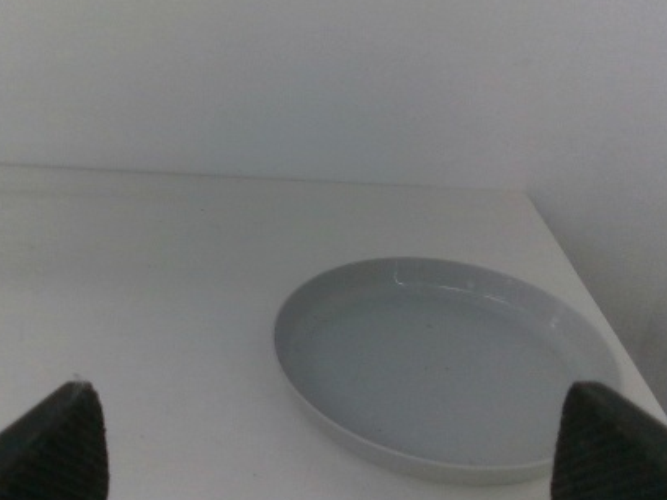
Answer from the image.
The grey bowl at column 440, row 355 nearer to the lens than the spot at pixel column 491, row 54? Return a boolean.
True
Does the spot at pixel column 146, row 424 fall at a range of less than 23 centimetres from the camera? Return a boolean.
False
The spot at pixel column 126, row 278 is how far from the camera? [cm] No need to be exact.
Approximately 47 centimetres
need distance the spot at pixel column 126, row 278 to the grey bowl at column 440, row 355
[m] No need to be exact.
Approximately 0.20 metres
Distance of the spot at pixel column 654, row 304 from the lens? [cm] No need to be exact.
Approximately 70 centimetres
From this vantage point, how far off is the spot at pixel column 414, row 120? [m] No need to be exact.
Approximately 0.62 metres
